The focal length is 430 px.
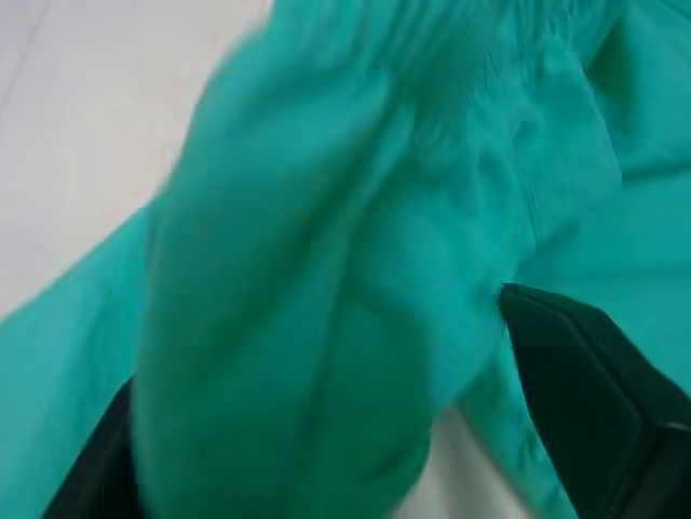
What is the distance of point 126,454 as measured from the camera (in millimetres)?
65

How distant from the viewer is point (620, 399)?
62 millimetres

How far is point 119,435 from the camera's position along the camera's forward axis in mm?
65

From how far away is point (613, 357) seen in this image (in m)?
0.07

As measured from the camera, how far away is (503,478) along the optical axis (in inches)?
4.60

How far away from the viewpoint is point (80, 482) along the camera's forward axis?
0.193ft

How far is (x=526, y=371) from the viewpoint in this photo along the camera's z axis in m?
0.09

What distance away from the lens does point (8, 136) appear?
0.21 m
